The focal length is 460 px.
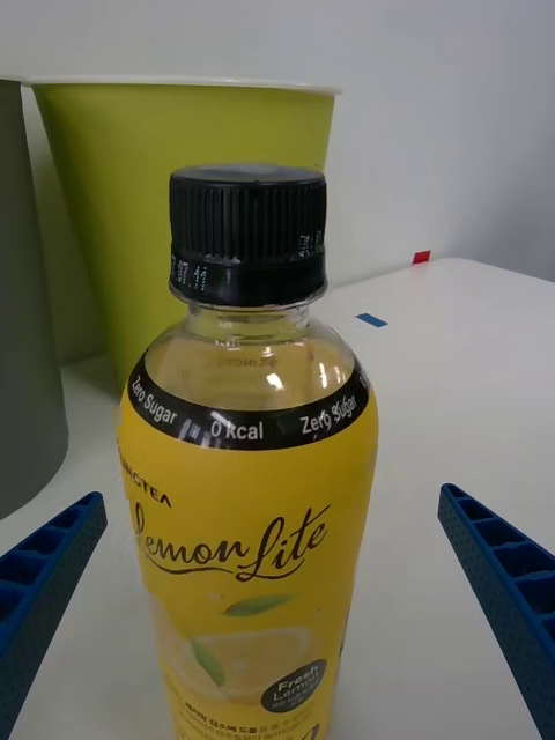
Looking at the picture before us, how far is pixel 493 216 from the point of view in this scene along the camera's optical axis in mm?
808

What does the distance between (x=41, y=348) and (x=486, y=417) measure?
0.33 metres

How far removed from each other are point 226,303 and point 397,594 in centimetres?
20.7

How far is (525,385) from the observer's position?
418 millimetres

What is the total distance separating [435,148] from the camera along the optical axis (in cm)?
64.7

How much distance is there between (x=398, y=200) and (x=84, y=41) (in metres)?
0.44

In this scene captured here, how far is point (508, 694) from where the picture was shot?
7.45 inches

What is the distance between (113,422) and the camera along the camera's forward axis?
14.03 inches

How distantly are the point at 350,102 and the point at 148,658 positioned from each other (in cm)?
56.8

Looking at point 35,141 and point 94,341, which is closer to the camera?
point 35,141

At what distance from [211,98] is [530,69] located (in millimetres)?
716

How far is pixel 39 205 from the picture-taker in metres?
0.37

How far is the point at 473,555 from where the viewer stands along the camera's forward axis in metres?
0.12

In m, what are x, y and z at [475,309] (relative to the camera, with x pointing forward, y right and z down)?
(0.577, 0.255, -0.081)

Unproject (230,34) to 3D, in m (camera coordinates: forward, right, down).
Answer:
(0.412, -0.041, -0.310)

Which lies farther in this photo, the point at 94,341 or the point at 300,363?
the point at 94,341

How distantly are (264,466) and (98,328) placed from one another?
0.41 m

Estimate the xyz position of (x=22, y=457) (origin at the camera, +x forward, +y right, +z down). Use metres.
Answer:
(0.270, -0.152, 0.051)

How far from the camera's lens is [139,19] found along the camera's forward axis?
1.193 feet

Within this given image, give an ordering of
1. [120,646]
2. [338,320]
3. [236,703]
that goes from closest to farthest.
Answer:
[236,703], [120,646], [338,320]

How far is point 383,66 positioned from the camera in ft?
1.75

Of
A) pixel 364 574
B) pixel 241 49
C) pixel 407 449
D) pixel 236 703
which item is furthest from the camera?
pixel 241 49

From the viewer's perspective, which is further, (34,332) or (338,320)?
(338,320)
